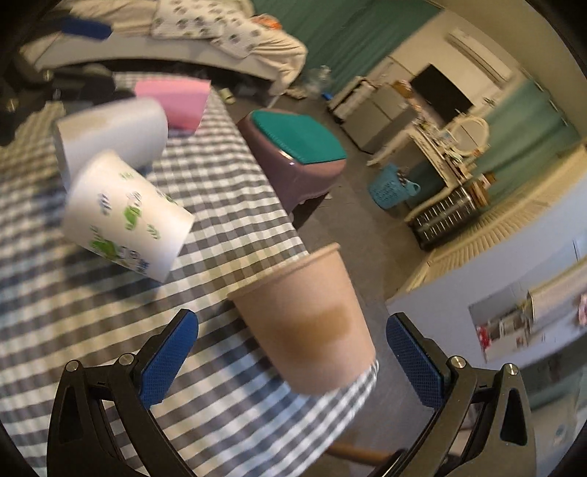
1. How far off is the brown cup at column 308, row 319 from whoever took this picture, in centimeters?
around 13.2 centimeters
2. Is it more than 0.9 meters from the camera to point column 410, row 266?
yes
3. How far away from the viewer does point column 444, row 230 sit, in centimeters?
around 178.6 centimeters
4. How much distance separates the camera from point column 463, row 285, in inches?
around 33.3 inches
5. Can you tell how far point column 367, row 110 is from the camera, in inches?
around 82.4 inches
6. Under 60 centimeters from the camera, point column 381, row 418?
no
